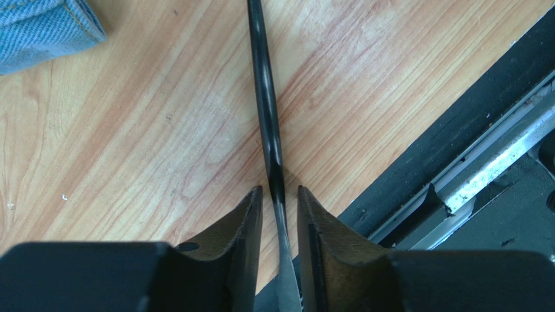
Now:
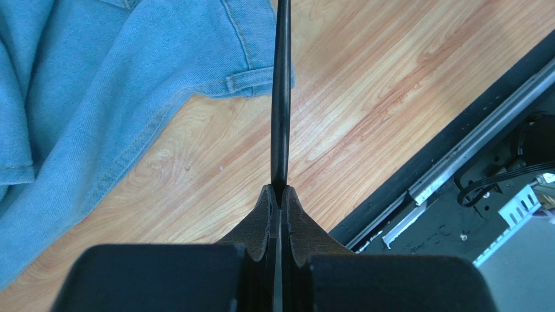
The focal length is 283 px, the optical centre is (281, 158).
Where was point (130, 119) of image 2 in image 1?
out of view
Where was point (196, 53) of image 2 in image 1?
out of view
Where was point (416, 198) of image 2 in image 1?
[448, 200]
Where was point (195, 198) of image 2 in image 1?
hidden
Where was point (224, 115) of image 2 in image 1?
[24, 108]
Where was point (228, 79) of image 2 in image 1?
out of view
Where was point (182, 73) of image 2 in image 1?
out of view
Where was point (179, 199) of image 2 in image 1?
hidden
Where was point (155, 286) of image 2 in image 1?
on the gripper
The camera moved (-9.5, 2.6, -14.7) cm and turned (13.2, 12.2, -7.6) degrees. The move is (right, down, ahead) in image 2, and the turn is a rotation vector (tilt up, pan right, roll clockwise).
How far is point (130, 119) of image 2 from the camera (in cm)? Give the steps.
Match in image 1: out of view, so can't triangulate
Depth ≈ 21.9 cm
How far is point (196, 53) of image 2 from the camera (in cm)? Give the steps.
Match in image 1: out of view, so can't triangulate
Depth ≈ 20.9 cm
